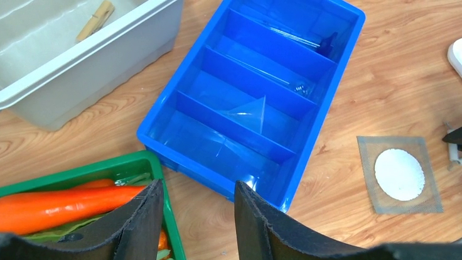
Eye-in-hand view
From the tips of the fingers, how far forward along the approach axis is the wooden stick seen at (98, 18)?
36.2 centimeters
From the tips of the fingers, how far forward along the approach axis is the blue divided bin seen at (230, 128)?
18.9 centimeters
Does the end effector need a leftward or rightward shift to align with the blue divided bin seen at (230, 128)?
Right
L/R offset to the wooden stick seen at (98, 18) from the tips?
Left by 16.4 centimeters
